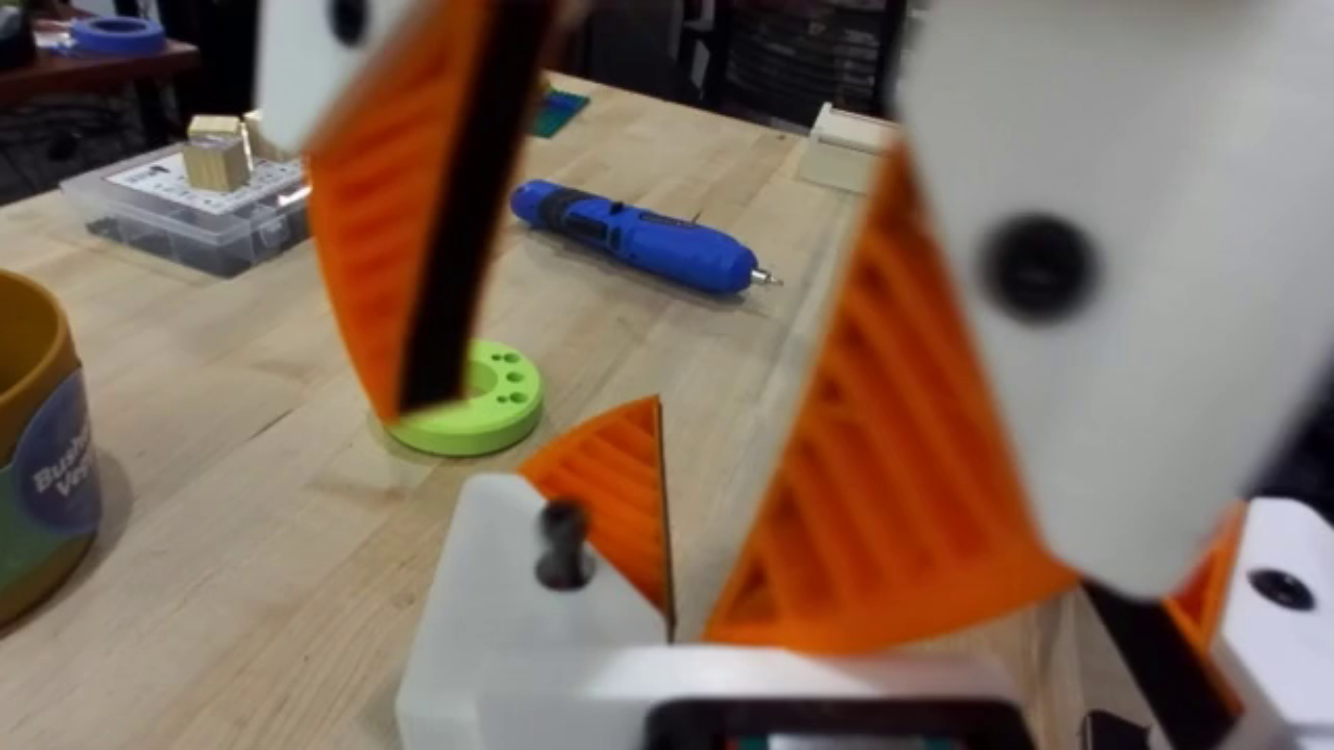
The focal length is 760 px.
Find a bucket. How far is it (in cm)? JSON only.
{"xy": [38, 469], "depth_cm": 26.6}
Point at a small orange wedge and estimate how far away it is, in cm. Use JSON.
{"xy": [607, 501], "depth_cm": 18.1}
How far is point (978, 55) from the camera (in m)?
0.083
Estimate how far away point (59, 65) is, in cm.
115.6
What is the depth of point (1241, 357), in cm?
7.6
